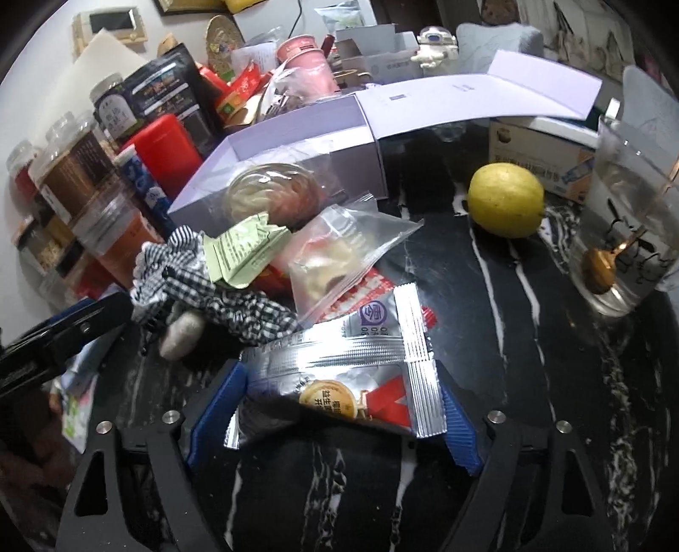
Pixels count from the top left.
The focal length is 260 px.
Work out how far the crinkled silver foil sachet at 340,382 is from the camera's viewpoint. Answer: 0.101 metres
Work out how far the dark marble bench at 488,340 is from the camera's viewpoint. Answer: 0.129 metres
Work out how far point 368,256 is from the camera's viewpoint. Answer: 0.150 metres
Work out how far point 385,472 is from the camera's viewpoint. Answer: 0.105 metres
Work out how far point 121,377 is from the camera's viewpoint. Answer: 0.191 metres
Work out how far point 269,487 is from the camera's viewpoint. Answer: 0.112 metres
